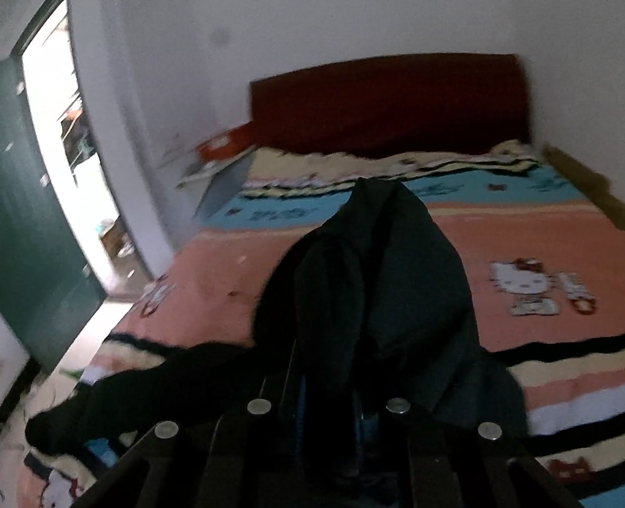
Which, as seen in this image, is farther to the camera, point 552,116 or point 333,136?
point 333,136

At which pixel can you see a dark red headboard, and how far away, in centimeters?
(389, 99), 130.9 centimeters

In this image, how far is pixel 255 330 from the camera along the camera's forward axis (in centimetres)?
52.9

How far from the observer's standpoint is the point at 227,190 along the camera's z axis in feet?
5.249

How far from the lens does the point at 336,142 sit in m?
1.479

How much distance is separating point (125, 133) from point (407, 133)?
1.328 m

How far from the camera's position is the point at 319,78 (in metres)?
1.346

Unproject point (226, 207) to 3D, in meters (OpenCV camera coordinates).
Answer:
(-0.398, -0.215, 1.347)

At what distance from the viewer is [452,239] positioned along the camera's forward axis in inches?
29.87

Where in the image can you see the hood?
(414, 270)

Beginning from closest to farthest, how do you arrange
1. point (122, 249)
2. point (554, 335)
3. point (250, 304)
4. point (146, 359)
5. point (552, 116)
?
point (554, 335), point (146, 359), point (250, 304), point (552, 116), point (122, 249)

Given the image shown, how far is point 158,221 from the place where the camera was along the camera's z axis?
1318 mm

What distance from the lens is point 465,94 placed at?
1.194 meters

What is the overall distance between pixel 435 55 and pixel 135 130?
1454 mm

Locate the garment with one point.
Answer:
(345,309)

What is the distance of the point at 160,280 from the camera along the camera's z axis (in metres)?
0.882

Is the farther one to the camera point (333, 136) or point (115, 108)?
point (333, 136)

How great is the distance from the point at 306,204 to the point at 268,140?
2.042ft

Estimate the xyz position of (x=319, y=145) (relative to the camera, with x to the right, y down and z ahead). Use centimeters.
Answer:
(3.4, -56.5, 150.8)

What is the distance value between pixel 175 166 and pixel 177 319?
1.005 m
